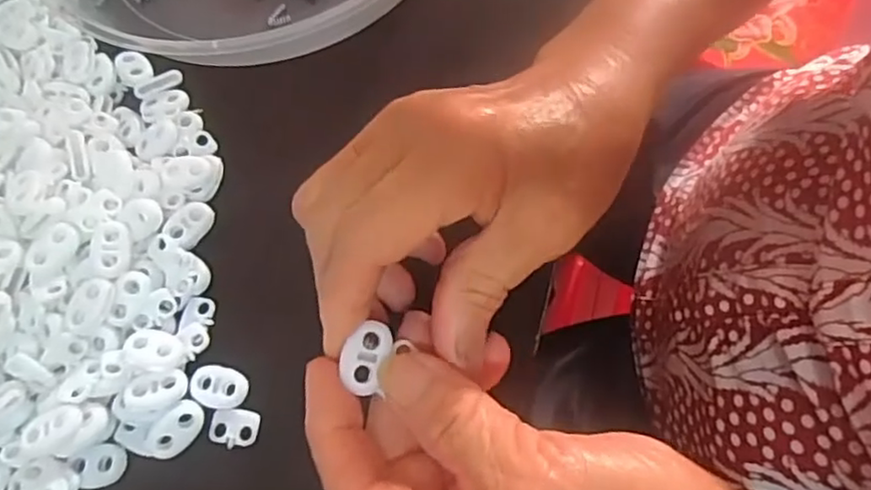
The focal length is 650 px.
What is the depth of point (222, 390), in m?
0.25
